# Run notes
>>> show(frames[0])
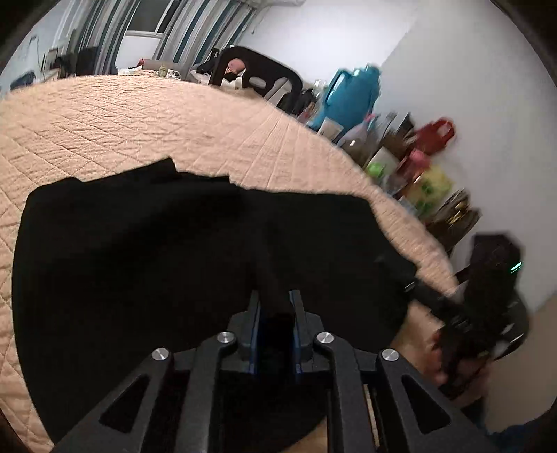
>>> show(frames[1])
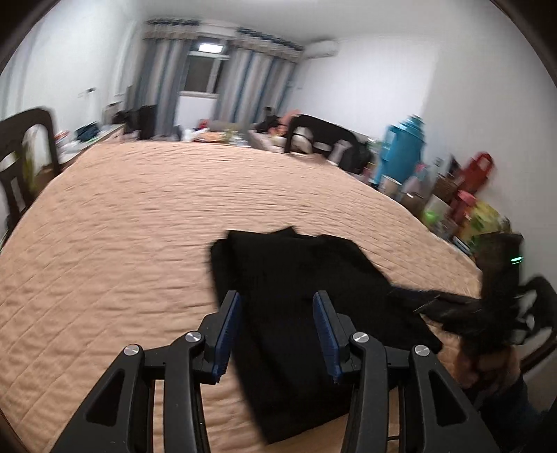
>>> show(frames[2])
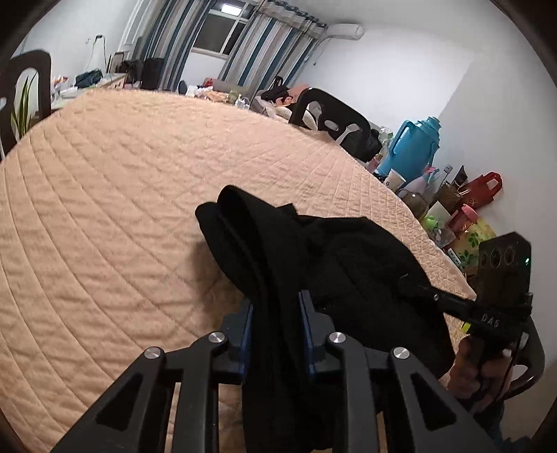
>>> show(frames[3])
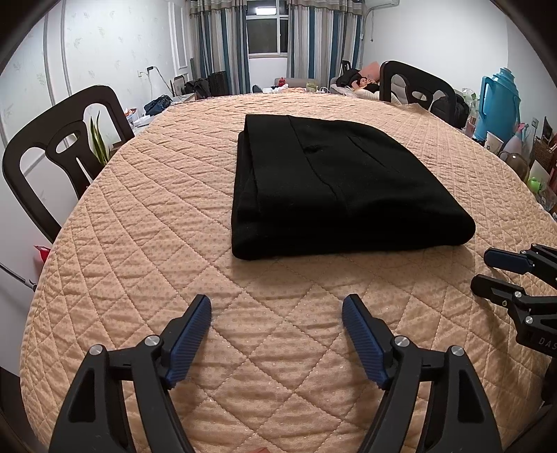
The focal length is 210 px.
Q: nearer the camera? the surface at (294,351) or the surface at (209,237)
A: surface at (294,351)
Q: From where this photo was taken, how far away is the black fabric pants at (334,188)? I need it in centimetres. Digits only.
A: 13.9
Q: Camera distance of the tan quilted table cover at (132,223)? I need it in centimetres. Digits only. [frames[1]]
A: 23.7
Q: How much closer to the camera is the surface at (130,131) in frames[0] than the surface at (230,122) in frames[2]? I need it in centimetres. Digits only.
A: 23.5
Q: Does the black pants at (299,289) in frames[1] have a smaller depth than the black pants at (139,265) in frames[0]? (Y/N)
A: N
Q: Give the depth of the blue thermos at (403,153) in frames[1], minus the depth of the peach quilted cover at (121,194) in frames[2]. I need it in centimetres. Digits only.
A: 52.4
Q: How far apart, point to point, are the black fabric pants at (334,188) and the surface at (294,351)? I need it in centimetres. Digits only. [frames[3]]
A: 10.5
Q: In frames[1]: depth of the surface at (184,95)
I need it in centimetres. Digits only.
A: 313.6
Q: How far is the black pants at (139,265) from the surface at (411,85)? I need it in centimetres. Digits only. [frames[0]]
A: 107.1
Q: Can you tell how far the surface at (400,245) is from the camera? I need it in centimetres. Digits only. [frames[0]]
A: 34.7
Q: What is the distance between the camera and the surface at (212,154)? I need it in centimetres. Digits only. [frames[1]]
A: 54.7
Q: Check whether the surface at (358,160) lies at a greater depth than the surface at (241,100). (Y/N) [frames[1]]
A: N
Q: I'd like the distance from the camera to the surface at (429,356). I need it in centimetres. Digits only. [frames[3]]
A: 6.1
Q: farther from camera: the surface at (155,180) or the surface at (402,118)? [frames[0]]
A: surface at (402,118)
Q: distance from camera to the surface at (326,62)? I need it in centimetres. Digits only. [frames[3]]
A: 294.7
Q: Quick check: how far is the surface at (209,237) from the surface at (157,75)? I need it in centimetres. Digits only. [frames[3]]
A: 297.4
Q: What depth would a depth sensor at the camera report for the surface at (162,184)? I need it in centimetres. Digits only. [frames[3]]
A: 21.0
